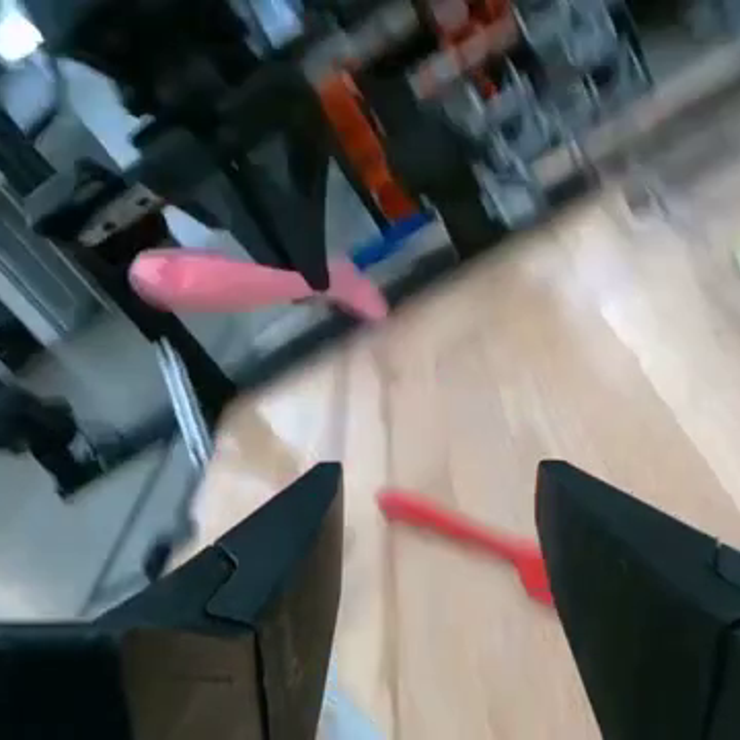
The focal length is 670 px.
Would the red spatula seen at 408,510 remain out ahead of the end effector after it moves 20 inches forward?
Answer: no
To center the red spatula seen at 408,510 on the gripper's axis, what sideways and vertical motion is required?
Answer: 0.5 inches to the right / 7.3 inches down
